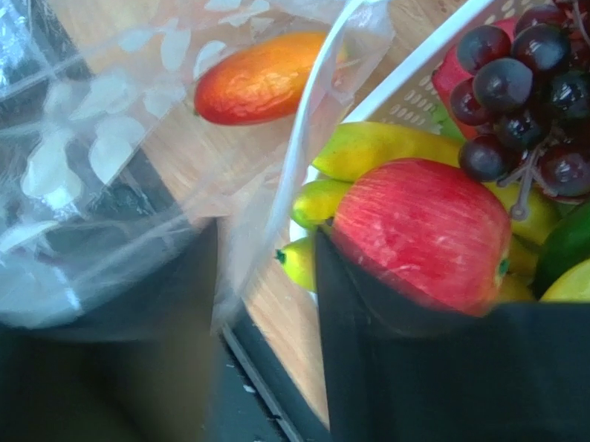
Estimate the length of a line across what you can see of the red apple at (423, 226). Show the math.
Physical size ≈ 7.3 cm
Edges: (354, 183), (502, 276)
Size in pixels = √((502 - 354)² + (276 - 183)²) = 175 px
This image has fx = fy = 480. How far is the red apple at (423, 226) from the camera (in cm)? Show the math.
Depth = focal length × physical size / size in pixels = 480 × 7.3 / 175 = 20.0 cm
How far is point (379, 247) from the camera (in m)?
0.20
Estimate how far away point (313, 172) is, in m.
0.28
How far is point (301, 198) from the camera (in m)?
0.24
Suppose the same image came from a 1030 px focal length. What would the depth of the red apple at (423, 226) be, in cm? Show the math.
Depth = focal length × physical size / size in pixels = 1030 × 7.3 / 175 = 43.0 cm
